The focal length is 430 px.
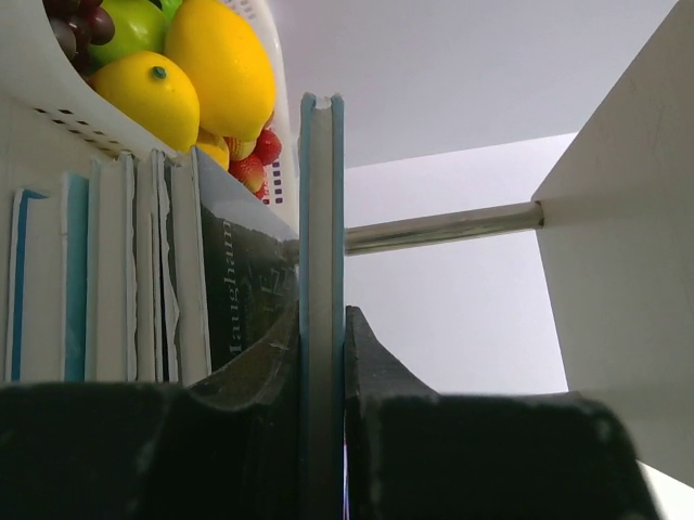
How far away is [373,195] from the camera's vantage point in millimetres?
822

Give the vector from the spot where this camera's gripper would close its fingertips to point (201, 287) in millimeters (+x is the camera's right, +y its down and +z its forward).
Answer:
(-45, -9, 1)

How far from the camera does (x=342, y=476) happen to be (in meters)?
0.10

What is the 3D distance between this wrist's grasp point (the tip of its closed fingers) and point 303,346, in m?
0.04

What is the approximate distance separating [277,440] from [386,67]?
1.857ft

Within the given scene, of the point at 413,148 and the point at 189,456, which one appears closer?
the point at 189,456

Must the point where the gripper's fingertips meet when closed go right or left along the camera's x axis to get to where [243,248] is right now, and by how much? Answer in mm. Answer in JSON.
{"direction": "left", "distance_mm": 39}

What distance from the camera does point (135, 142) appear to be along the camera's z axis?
0.616 ft

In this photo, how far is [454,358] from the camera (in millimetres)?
762

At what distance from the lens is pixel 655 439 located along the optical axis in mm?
225

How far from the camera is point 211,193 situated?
166 millimetres

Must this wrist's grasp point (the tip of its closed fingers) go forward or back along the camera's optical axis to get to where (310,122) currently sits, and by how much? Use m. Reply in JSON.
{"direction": "back", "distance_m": 0.032}

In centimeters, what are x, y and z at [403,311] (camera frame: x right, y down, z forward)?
(10.8, 9.0, 78.6)

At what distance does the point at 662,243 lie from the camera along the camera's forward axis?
0.642 ft

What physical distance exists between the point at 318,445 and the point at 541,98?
699 millimetres

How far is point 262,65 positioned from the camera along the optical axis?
278mm

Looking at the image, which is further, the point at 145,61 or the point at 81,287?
the point at 145,61

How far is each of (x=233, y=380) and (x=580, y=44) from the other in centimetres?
62.9

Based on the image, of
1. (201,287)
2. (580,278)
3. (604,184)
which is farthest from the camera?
(580,278)

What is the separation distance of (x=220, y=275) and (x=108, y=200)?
56mm

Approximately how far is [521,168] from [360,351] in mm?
782

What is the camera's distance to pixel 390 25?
47.8cm

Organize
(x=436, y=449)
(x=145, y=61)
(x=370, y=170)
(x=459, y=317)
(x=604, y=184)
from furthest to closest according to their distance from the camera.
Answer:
(x=370, y=170) → (x=459, y=317) → (x=604, y=184) → (x=145, y=61) → (x=436, y=449)

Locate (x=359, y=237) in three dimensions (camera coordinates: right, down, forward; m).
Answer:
(0.013, -0.022, 0.380)

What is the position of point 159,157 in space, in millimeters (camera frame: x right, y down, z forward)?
(-72, -41, 164)

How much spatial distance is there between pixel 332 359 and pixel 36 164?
0.542ft

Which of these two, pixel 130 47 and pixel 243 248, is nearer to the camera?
pixel 243 248
